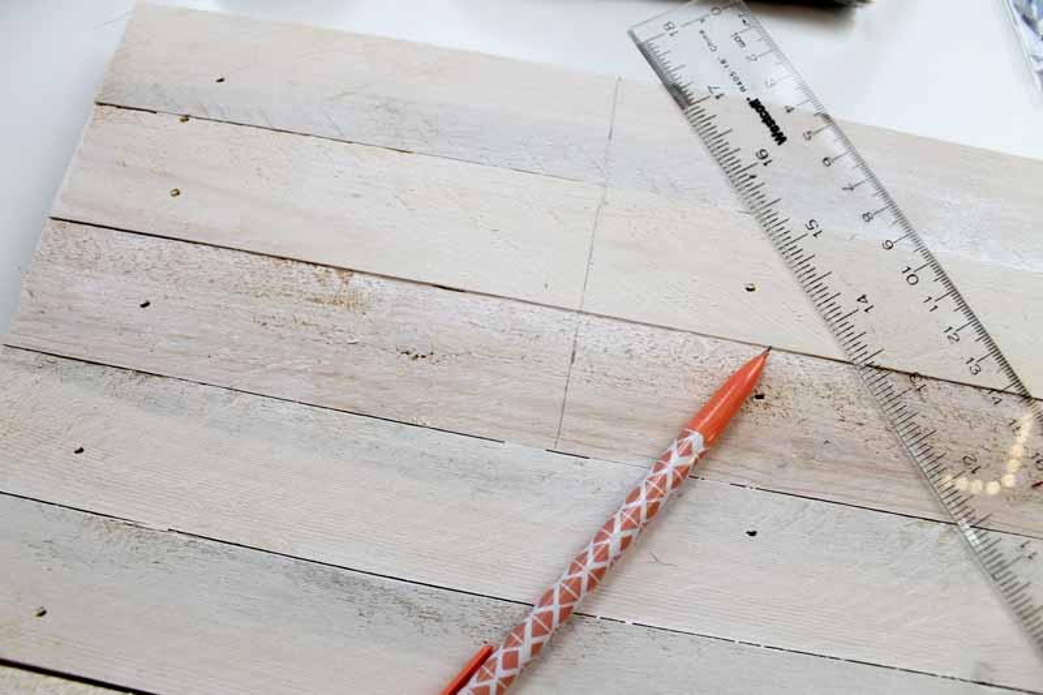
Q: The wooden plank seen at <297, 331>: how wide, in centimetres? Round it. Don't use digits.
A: three centimetres
